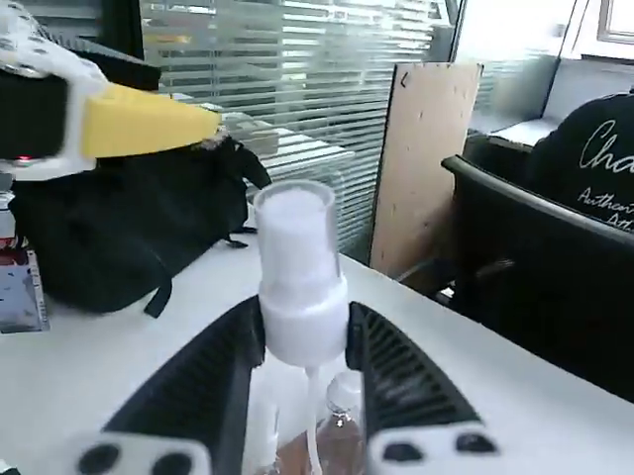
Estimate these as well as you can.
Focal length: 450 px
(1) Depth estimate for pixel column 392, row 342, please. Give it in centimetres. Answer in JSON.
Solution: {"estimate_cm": 11.1}
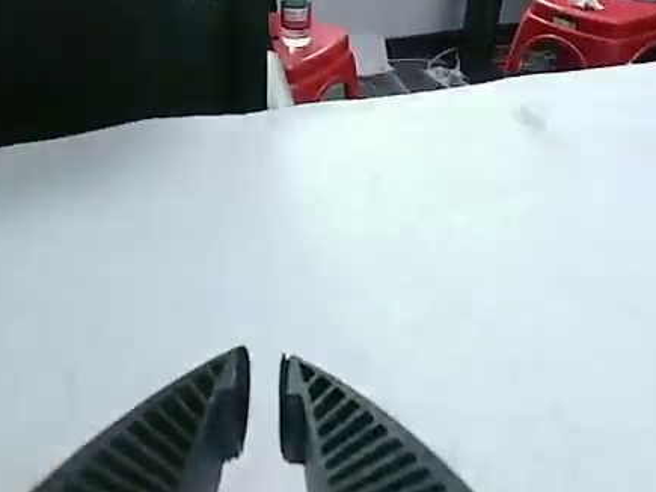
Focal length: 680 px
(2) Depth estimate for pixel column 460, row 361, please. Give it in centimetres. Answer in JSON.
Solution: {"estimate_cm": 30.0}
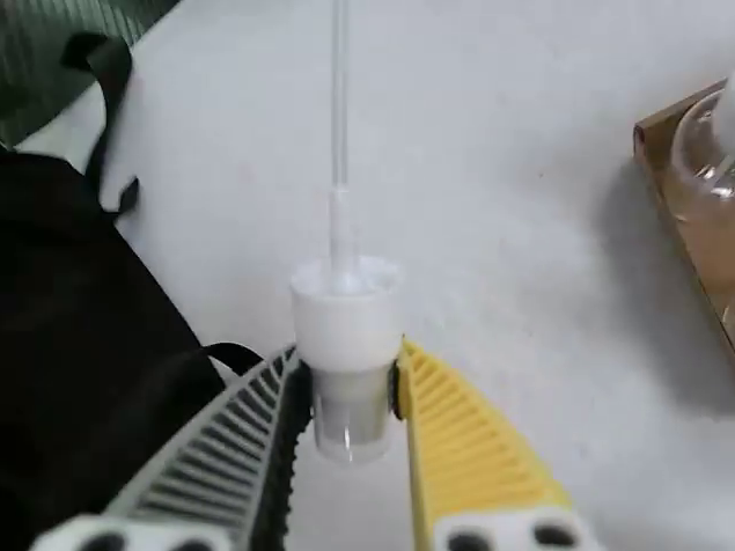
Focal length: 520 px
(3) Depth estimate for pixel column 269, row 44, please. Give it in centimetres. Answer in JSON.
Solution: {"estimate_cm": 41.4}
